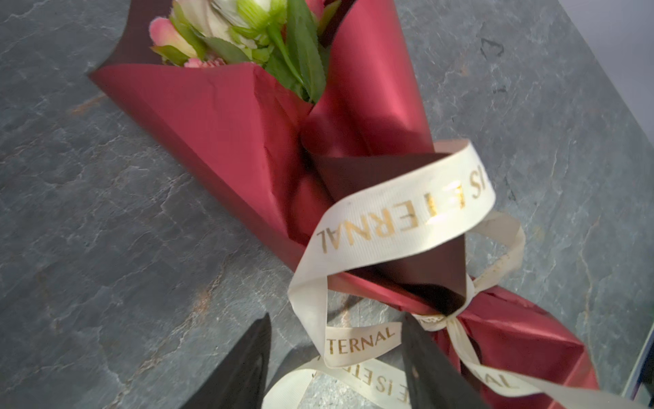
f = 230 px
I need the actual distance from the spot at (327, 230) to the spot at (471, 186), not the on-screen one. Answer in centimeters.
6

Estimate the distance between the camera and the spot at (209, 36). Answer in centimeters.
17

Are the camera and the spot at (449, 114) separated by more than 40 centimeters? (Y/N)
N

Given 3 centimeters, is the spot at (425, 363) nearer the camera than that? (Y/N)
N

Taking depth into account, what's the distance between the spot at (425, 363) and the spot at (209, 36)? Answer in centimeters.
22

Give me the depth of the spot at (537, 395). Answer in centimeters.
16

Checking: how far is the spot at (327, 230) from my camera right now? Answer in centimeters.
10

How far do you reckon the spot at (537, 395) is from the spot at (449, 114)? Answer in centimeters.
26

